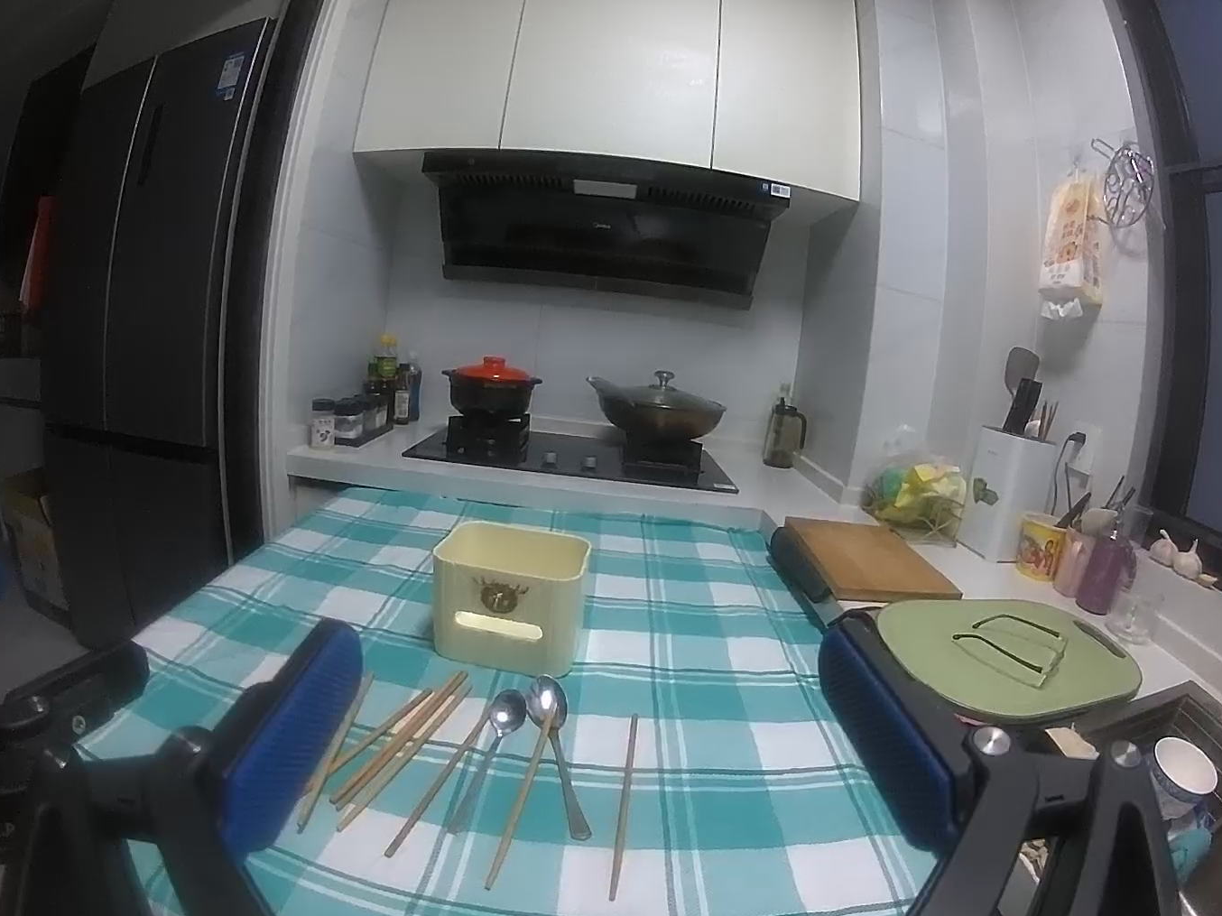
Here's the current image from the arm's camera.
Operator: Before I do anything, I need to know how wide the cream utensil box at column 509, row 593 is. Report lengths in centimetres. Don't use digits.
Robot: Sixteen centimetres.
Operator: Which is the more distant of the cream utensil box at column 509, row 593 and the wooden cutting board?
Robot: The wooden cutting board.
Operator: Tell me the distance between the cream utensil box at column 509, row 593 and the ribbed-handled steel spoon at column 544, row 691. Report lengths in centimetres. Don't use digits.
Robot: Eleven centimetres.
